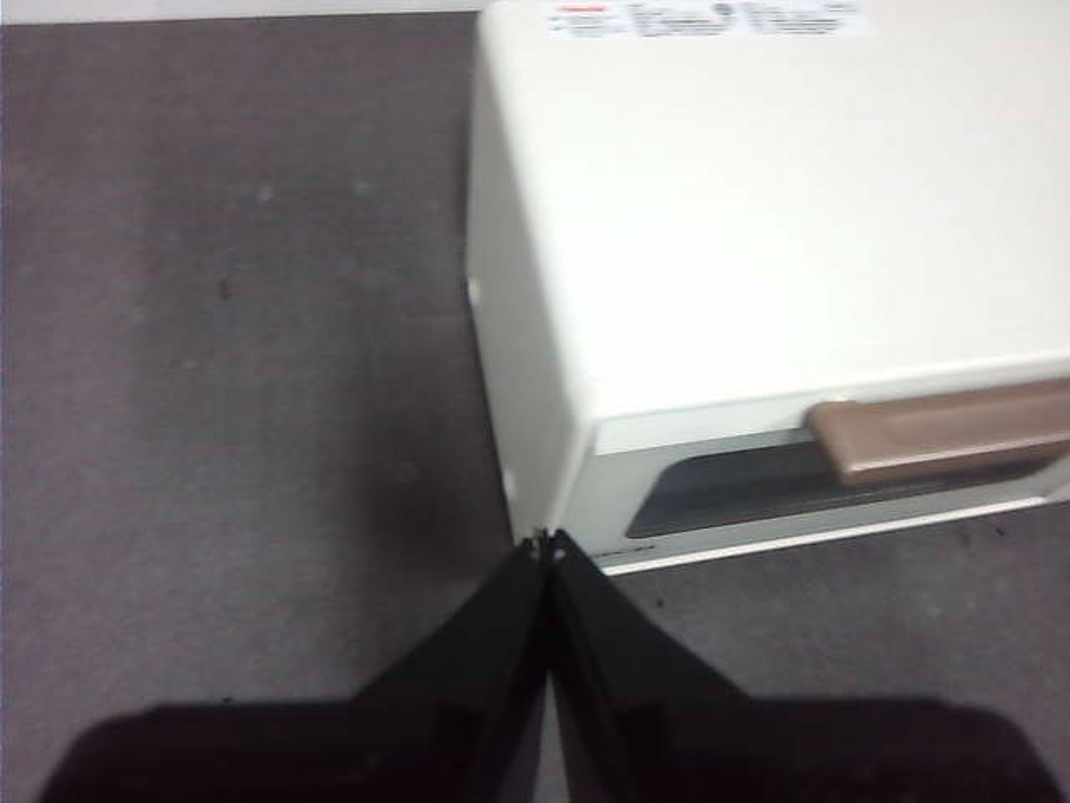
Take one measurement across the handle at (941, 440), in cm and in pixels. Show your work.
Actual size ≈ 2.6 cm
Edge pixels: (937, 395), (944, 473)
Size in pixels = √((944 - 937)² + (473 - 395)²) = 78 px
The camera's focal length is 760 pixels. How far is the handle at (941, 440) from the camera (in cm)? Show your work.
Depth = focal length × actual size / size in pixels = 760 × 2.6 / 78 = 25.3 cm
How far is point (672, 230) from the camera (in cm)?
26.8
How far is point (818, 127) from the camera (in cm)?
30.6
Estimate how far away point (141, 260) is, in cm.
49.1
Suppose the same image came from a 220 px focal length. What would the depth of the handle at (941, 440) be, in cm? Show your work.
Depth = focal length × actual size / size in pixels = 220 × 2.6 / 78 = 7.3 cm
